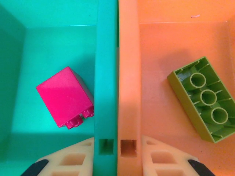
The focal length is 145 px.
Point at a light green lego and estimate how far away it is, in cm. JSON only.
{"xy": [204, 99], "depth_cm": 12.9}
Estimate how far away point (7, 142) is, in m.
0.135
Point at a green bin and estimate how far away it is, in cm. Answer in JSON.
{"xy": [107, 73], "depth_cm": 6.6}
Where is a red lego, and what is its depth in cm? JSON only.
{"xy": [65, 96], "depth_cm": 11.2}
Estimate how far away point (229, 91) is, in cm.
13.6
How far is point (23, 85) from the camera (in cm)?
14.7
